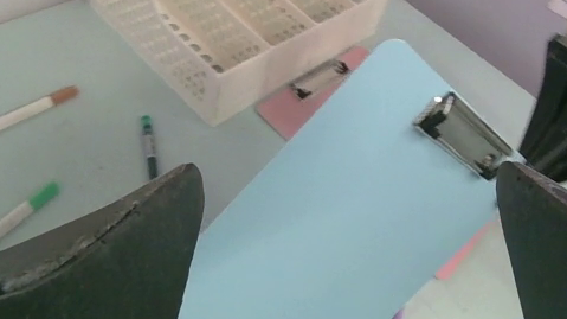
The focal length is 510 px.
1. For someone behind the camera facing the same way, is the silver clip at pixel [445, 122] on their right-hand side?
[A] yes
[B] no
A
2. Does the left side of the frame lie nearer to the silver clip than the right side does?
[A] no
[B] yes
A
